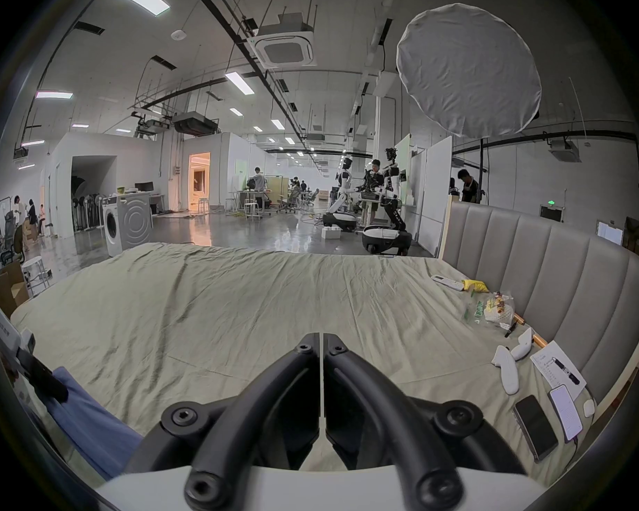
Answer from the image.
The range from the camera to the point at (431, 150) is 2.59 m.
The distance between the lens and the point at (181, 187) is 6.08 m.
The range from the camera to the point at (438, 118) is 0.84 m.
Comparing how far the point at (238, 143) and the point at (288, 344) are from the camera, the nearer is the point at (288, 344).
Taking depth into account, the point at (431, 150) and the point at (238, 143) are 6.67 m apart.
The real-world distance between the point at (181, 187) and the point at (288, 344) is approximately 8.22 m.
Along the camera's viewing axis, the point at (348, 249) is 2.88 m out.
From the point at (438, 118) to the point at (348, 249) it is 2.18 m.
